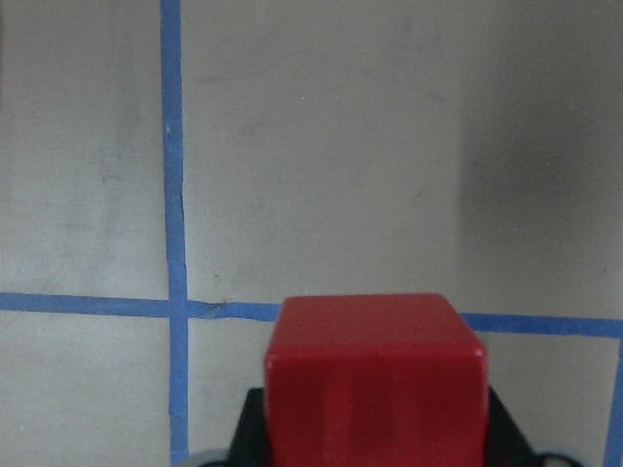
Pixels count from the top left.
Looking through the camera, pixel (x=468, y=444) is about 13.1 centimetres away.
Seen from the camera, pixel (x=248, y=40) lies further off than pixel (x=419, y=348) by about 13.8 centimetres.
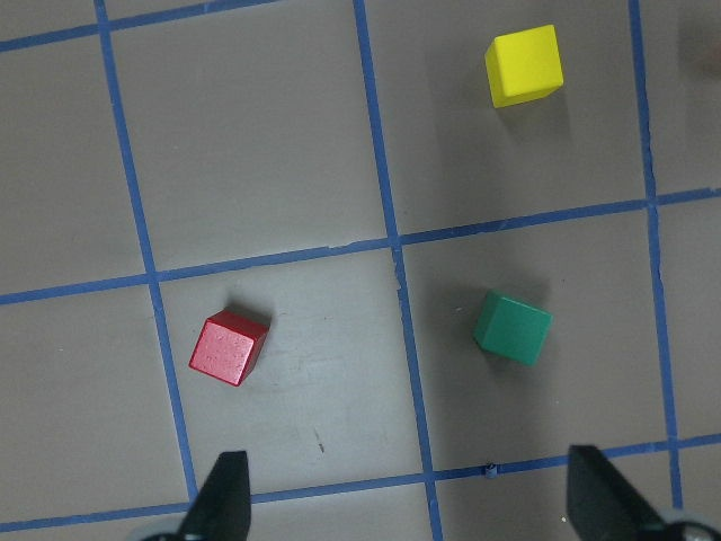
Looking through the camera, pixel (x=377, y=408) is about 52.1 centimetres away.
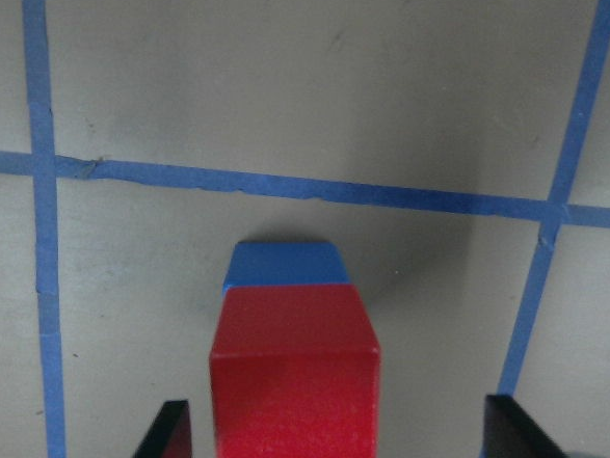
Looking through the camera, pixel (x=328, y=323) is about 15.6 centimetres away.
